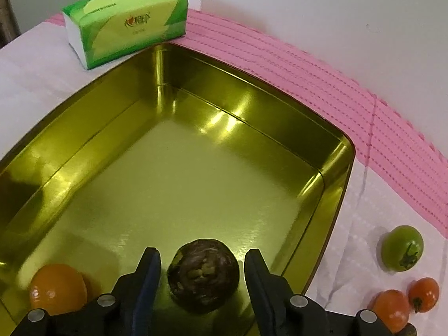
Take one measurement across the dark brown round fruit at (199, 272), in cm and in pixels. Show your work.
Actual size ≈ 3.8 cm
Edges: (177, 250), (227, 300)
Size in the image = √((227 - 177)² + (300 - 250)²) = 71 px
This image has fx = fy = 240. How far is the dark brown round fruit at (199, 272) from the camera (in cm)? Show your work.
Depth = focal length × actual size / size in the image = 240 × 3.8 / 71 = 12.8 cm
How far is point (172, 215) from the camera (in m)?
0.161
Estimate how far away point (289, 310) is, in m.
0.073
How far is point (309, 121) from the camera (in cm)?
15.6
